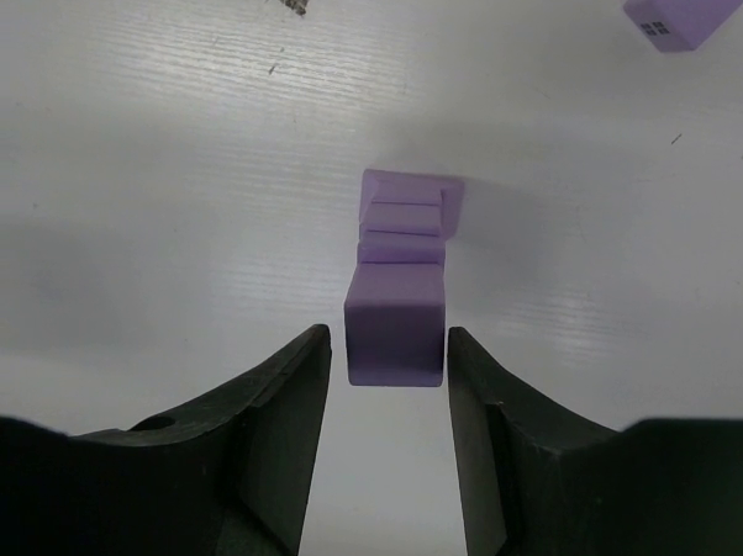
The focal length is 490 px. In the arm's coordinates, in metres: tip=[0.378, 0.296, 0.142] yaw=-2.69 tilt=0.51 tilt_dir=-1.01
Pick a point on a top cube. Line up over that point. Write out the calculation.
Top cube: pixel (393, 338)
Spot straight below the gripper: (386, 337)
Error right in the picture ~ 0.003 m
Error up in the picture ~ 0.006 m
Picture right, in the arm's axes = (cos(yaw), sin(yaw)) = (cos(-2.69), sin(-2.69)) = (-0.900, -0.436)
Picture up, in the arm's axes = (-sin(yaw), cos(yaw)) = (0.436, -0.900)
Move = error right * picture right + error up * picture up = 0.003 * (-0.900, -0.436) + 0.006 * (0.436, -0.900) = (0.000, -0.007) m
New position = tip + move = (0.378, 0.296) + (0.000, -0.007) = (0.378, 0.289) m
Distance to move = sqrt(0.000**2 + (-0.007)**2) = 0.007 m
Lined up before the move (within 0.02 m)? 0.007 < 0.02, so yes
